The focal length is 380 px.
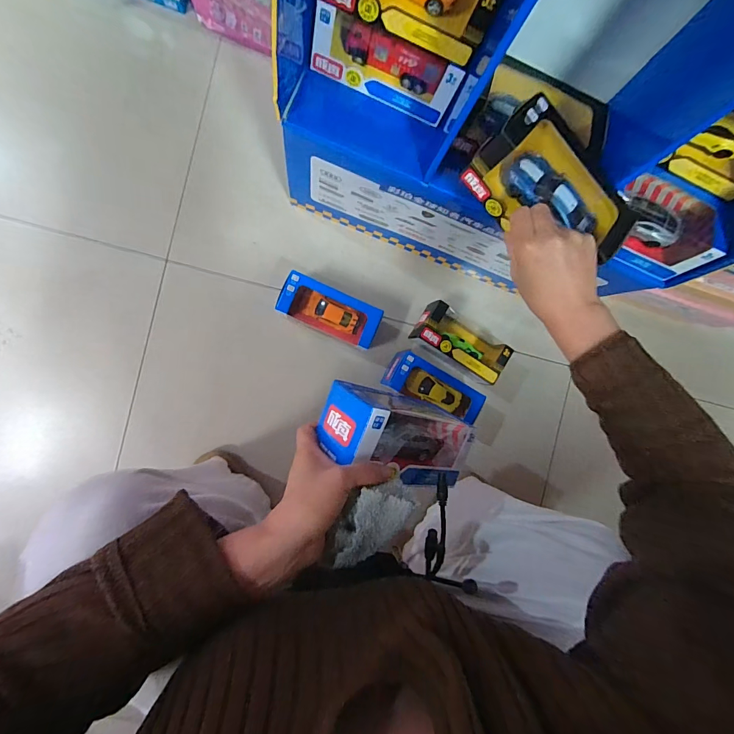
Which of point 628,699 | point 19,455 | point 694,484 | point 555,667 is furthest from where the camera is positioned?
point 19,455

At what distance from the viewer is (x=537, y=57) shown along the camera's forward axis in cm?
42.5

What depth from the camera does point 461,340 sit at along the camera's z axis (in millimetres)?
706

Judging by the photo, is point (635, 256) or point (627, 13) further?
point (635, 256)

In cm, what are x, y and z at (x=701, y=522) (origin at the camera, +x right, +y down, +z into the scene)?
(24.1, 11.2, 27.4)

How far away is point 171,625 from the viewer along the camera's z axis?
250mm

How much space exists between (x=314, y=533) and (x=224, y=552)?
0.07 m

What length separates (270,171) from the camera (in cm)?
66.9

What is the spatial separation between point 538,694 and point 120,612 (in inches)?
10.09

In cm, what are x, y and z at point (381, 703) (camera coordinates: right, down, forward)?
(0.9, 21.0, 23.7)

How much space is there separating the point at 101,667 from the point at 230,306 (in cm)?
54.2

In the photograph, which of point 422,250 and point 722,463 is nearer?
point 722,463

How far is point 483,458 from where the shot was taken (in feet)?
2.48

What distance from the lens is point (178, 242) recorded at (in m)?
0.66

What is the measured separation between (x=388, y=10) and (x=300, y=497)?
1.514 feet

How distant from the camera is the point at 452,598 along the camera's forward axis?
0.957ft

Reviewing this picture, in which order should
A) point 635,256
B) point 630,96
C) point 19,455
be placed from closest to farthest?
point 630,96 → point 635,256 → point 19,455

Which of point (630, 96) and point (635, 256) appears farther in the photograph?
point (635, 256)

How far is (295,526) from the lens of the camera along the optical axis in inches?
11.38

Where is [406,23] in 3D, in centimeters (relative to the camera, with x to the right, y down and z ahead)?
(3.9, -33.9, 37.4)

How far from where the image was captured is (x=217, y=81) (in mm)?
646

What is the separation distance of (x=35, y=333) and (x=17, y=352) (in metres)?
0.04

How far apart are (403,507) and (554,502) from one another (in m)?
0.61
